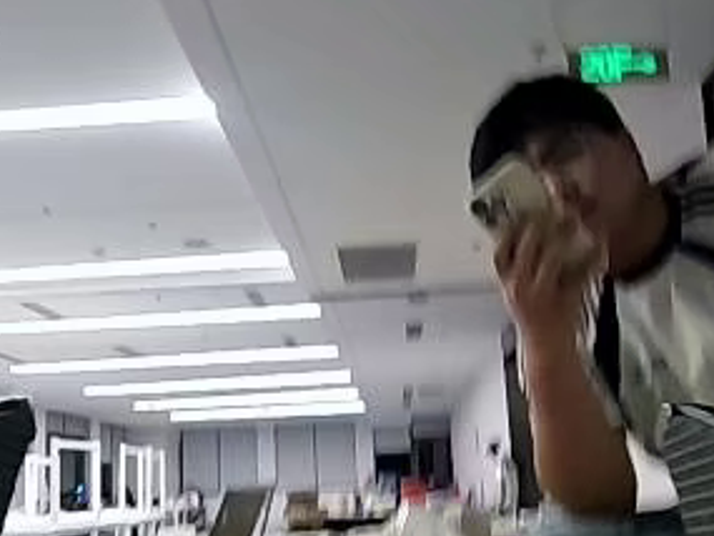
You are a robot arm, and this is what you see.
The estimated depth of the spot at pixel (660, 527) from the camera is 872 millimetres.
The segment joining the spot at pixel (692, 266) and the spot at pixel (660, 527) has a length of 337 millimetres.
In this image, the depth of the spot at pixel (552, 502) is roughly 953 millimetres.
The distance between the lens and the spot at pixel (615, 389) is 1027 millimetres.
